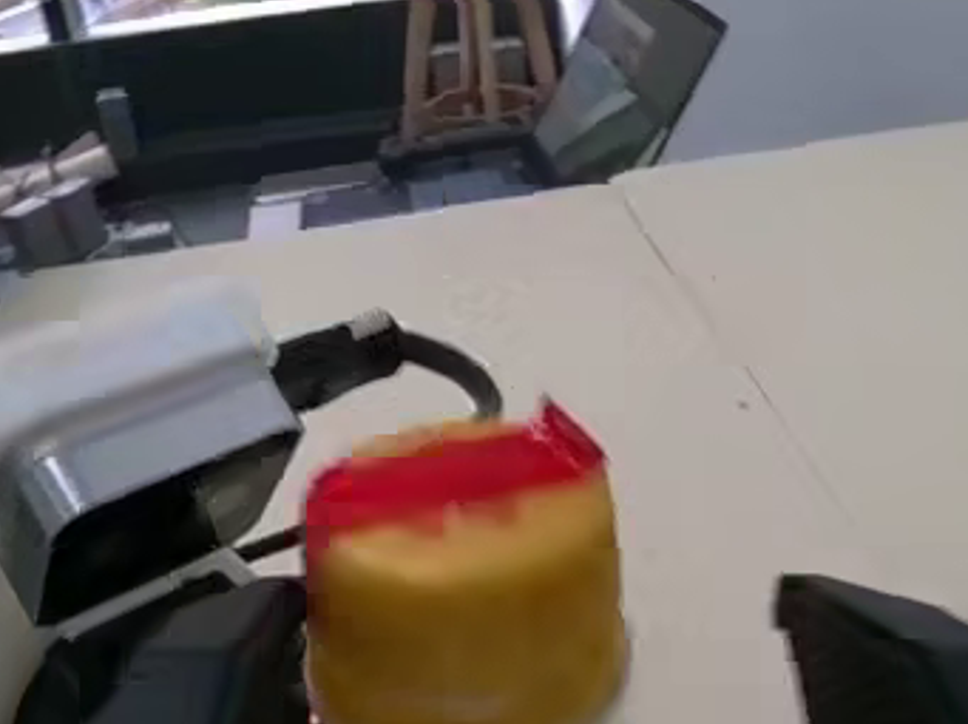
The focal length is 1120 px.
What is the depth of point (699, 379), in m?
0.501
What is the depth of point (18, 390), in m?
0.150
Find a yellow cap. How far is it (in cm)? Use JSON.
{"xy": [464, 614], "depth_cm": 9.2}
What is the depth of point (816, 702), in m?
0.097
